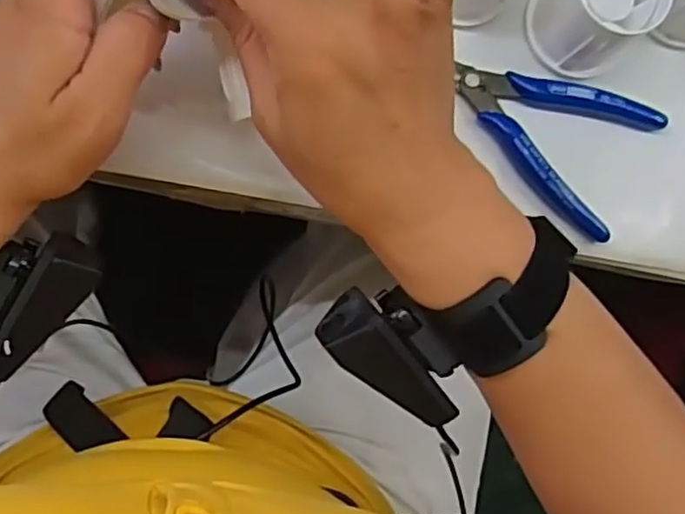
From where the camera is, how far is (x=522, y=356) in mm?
266

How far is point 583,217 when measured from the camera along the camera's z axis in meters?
0.366

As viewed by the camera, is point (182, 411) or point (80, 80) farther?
point (182, 411)

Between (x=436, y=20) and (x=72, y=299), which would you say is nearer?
(x=436, y=20)

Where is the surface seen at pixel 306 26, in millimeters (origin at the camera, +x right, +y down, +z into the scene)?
(-12, -74, 220)

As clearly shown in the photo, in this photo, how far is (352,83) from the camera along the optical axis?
0.737 ft

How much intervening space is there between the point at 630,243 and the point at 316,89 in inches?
9.18

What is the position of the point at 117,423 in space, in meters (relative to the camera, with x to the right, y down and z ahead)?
(-0.127, 0.095, 0.384)

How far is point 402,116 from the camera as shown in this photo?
238 millimetres

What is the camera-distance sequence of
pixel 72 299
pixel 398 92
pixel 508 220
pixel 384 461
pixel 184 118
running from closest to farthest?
pixel 398 92 < pixel 508 220 < pixel 72 299 < pixel 184 118 < pixel 384 461

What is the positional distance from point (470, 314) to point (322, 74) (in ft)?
0.351

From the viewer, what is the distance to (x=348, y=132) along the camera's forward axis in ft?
0.763

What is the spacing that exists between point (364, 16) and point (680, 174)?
0.818 feet

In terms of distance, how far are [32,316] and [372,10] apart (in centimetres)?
19.8

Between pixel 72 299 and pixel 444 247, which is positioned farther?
pixel 72 299

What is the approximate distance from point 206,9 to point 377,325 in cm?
14.1

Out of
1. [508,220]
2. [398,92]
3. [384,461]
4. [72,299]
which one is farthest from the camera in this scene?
[384,461]

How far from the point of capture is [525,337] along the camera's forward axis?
0.264m

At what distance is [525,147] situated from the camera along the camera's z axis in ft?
1.186

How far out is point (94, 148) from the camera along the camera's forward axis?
256 millimetres

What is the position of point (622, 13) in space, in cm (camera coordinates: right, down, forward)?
(14.1, -12.2, 34.8)

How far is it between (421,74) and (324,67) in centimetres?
3.7

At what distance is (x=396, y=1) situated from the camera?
224 mm
